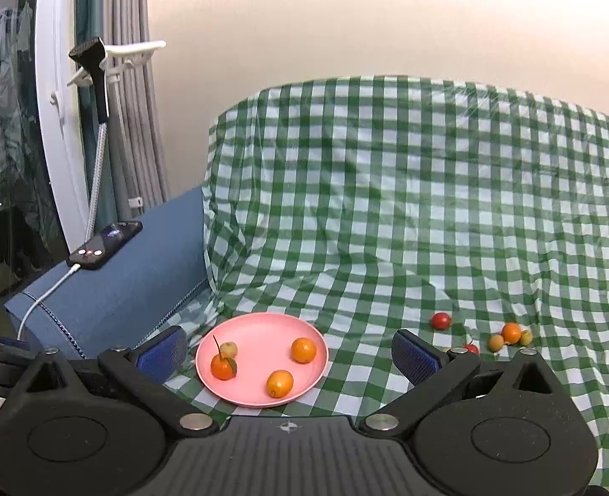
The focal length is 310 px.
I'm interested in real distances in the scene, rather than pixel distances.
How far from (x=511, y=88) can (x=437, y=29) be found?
264 mm

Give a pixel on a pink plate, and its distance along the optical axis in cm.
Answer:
(260,326), 52.1 cm

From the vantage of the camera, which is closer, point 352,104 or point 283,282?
point 283,282

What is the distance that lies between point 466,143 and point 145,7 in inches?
47.43

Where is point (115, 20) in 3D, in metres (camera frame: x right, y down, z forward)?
(-0.646, -0.807, 0.733)

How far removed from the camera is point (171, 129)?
106.9cm

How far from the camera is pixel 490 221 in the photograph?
647 millimetres

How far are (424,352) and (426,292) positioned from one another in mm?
523

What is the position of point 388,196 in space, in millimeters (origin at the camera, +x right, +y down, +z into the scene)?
(198, -121, 716)

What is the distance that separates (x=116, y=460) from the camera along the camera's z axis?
3.8cm

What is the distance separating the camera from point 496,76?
67.0 cm

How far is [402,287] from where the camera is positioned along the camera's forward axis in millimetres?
608

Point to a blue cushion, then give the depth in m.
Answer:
(125,286), 0.421 m

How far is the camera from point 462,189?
0.679 meters

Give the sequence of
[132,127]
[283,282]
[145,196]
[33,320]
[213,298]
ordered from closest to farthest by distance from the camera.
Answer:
[33,320], [213,298], [283,282], [132,127], [145,196]

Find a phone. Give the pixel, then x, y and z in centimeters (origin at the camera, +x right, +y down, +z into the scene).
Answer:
[104,244], at (-33.5, -0.7, 45.4)

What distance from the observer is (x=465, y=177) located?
67.6cm

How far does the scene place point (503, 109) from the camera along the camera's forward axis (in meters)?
0.620

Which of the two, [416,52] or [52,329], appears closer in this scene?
[52,329]

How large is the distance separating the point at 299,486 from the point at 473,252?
707 mm
